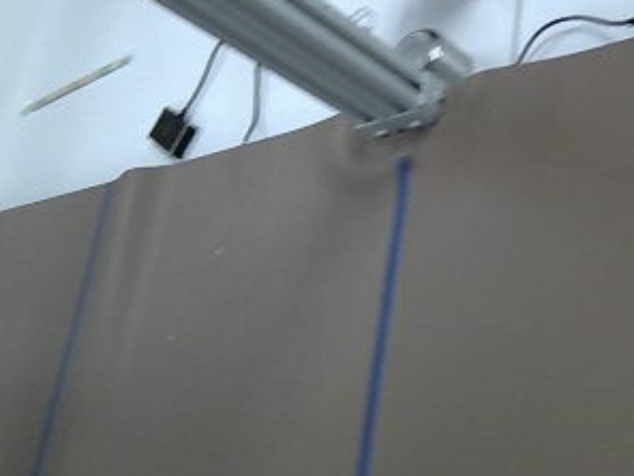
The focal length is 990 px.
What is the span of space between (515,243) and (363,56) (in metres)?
0.158

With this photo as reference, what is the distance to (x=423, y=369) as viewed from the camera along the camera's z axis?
23.86 inches

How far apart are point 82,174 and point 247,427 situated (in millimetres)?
516

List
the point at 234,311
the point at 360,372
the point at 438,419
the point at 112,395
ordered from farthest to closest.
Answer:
the point at 112,395 → the point at 234,311 → the point at 360,372 → the point at 438,419

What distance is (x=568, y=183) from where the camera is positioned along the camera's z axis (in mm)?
590

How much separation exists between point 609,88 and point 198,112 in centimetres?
52.2

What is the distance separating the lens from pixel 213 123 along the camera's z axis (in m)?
1.000

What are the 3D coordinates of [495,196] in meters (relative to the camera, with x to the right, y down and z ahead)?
(0.114, -0.026, 0.620)

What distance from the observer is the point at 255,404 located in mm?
683

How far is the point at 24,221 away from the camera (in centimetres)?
95.3

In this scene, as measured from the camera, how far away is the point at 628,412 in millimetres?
511

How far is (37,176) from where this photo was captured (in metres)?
1.163

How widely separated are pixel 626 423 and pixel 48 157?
82.7 centimetres

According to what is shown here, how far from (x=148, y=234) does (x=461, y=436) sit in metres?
0.359

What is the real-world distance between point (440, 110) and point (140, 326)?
0.959 ft

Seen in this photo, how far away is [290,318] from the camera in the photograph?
69.4 cm

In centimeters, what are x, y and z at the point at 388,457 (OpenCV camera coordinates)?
(4.3, 13.2, 59.8)

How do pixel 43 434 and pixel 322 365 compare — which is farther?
pixel 43 434

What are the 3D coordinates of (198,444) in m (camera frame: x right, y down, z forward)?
(-0.080, 0.141, 0.701)

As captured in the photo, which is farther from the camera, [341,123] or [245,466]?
[341,123]

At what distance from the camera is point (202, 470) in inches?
27.19

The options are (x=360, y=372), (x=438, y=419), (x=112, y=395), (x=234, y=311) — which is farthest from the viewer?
(x=112, y=395)

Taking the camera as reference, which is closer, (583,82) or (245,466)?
(583,82)
